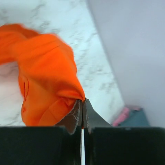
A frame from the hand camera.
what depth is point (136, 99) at Point (136, 99) sits about 68.3 cm away.
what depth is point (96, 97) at Point (96, 97) sits about 61.5 cm away.
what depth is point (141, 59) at Point (141, 59) sits about 58.6 cm away.
